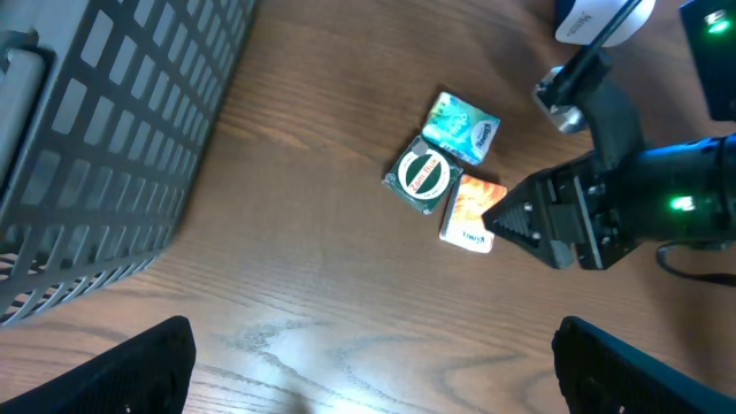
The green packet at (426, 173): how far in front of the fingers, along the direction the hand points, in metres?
0.306 m.

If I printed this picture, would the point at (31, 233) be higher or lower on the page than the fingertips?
Higher.

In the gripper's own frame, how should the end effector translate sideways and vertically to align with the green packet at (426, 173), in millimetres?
Right 59 mm and down 71 mm.

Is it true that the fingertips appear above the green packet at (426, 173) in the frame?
No.

